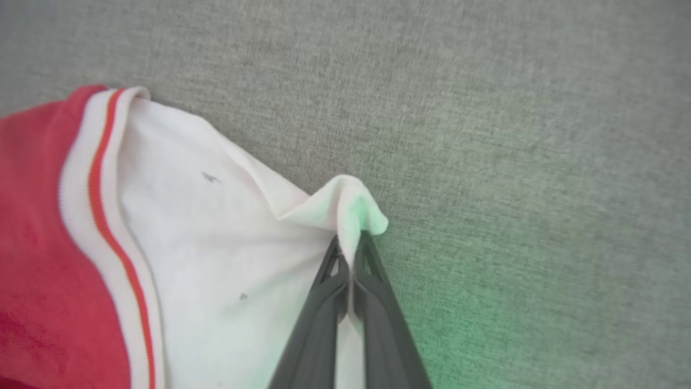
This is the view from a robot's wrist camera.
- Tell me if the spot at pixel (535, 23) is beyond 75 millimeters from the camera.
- Yes.
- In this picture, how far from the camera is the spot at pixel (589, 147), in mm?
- 95 millimeters.
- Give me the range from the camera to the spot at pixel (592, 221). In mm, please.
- 93 millimeters.
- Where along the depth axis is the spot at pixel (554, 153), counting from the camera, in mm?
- 95 millimeters.
